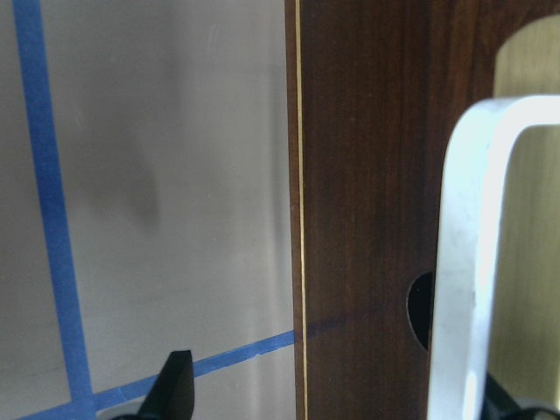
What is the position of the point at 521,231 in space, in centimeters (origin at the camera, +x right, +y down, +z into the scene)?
(7.2, 0.6, 12.2)

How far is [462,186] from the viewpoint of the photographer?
0.367ft

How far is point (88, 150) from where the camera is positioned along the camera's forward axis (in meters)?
0.191

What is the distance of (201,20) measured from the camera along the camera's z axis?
209 millimetres

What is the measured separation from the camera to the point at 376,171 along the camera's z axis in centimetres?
18.6

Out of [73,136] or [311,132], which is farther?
[311,132]

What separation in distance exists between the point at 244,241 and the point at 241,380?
0.295 ft

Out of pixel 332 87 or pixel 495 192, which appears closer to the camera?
pixel 495 192

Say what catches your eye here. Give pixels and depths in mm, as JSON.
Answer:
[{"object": "drawer", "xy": [367, 175], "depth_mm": 192}]

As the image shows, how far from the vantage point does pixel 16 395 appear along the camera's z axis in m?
0.190

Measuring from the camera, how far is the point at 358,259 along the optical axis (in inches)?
8.12

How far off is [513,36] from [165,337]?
21.0 cm

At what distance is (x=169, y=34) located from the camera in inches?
7.96

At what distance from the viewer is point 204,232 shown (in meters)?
0.228

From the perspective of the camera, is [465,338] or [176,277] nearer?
[465,338]

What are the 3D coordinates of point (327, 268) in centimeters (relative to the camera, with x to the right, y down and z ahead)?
(2.6, 3.2, 23.1)

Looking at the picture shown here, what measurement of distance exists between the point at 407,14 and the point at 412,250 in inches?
3.77

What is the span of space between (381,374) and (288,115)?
0.153 m
